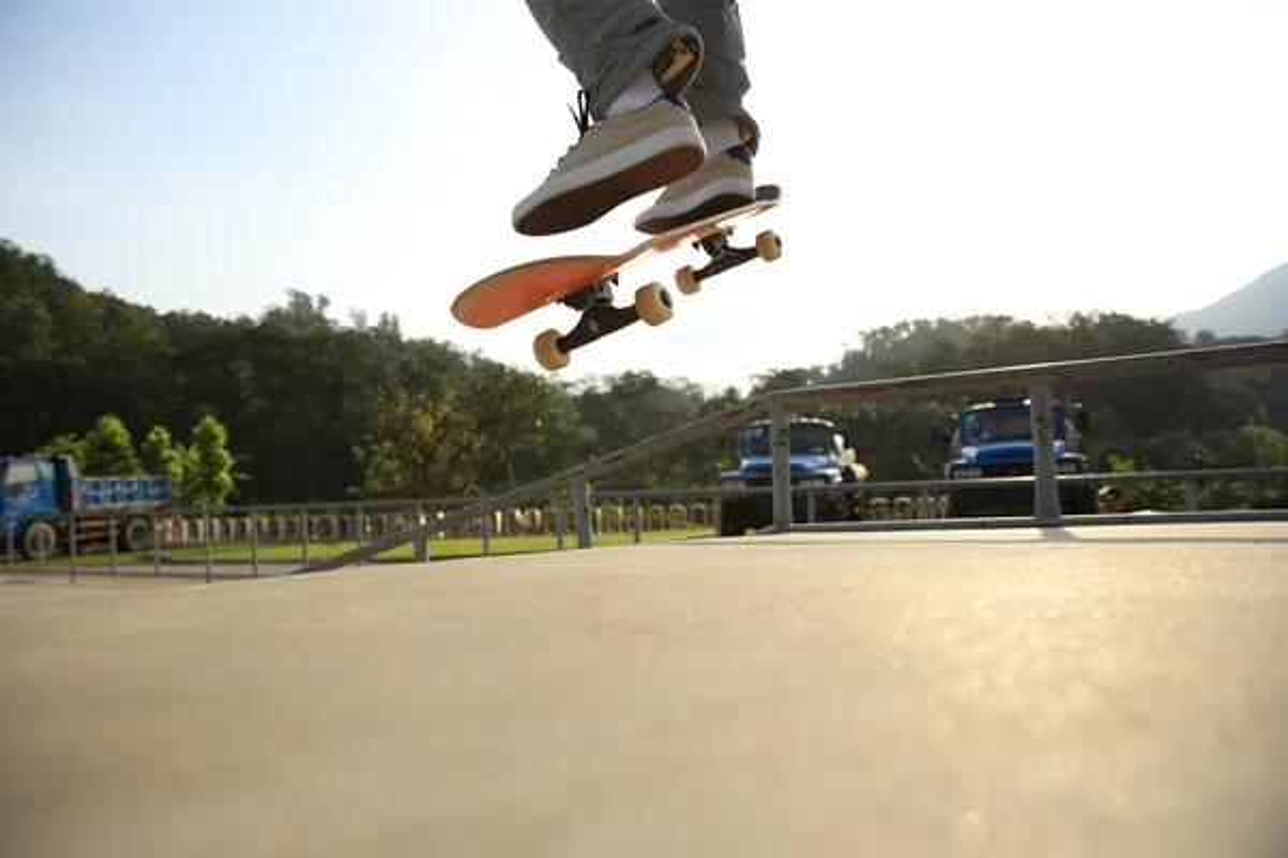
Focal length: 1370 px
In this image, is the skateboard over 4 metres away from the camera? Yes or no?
No.
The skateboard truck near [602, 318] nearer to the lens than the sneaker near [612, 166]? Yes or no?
No.
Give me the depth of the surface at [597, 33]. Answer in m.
The surface at [597, 33] lies at roughly 1.66 metres from the camera.
